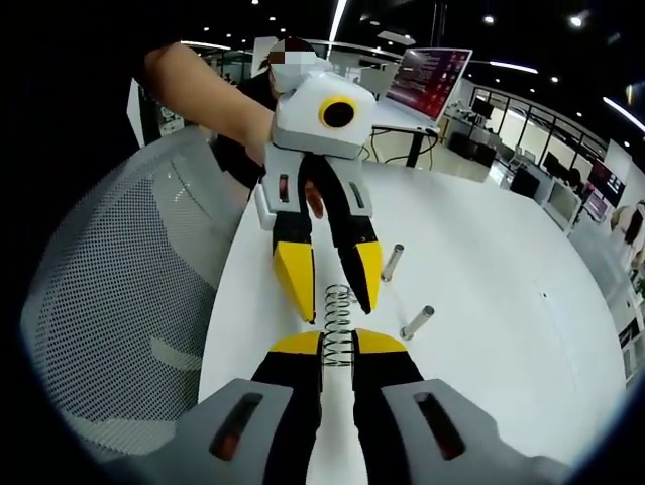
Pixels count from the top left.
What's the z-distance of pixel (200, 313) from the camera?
22.5 centimeters
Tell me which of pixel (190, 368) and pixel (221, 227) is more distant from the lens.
pixel (221, 227)
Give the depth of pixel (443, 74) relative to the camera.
33.8 centimeters
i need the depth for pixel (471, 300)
24.8 centimeters
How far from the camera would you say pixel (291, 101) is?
12.5 centimeters
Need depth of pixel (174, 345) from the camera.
17.1 centimeters
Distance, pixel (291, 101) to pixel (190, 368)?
27.5 centimeters
